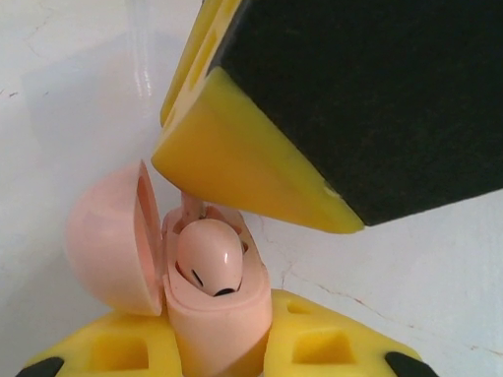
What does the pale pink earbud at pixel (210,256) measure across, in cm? Looks like 1.2 centimeters.
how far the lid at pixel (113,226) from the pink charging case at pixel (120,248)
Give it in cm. Roughly 0.4 centimeters in a straight line.
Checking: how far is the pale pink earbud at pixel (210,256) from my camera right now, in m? Close to 0.069 meters.
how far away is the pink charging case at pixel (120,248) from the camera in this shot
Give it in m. 0.063 meters from the camera.
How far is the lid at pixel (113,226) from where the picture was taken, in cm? Depth: 6.5 centimeters.
